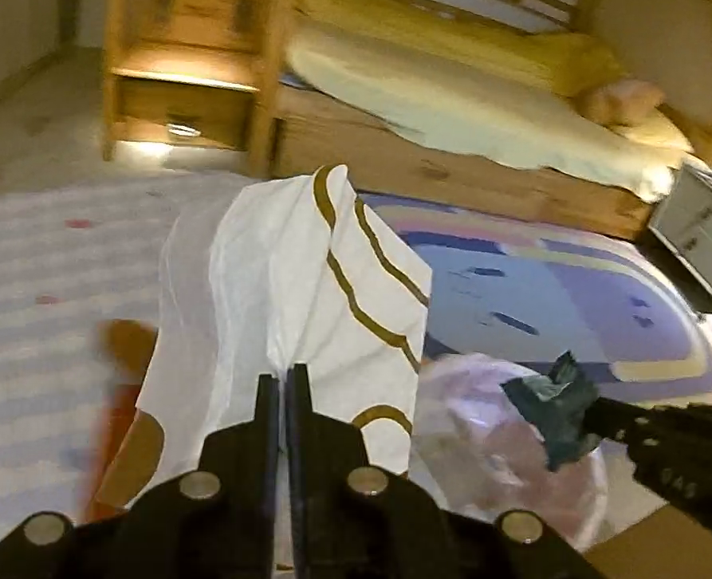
[request] depth of the spot at pixel (433,291)
[reply] about 1.17 metres
[request] camera to the spot at pixel (88,159) distance pls
[reply] about 1.24 metres
[request] Using depth, how far is the spot at pixel (645,314) from the spot at pixel (433,291)?
[reply] about 0.79 metres
[request] please estimate depth for the spot at pixel (225,54)
[reply] about 1.41 metres
[request] Of the spot at pixel (454,435) and the spot at pixel (590,411), which sits deeper in the scene?
[reply] the spot at pixel (454,435)
[request] How far does the camera sit from the spot at pixel (645,314)?
[reply] about 1.39 metres
[request] how far apart the spot at pixel (88,159) and the spot at pixel (590,411)
[reply] about 1.42 metres
[request] More than 3 metres between the camera and the spot at pixel (466,230)?
[reply] no
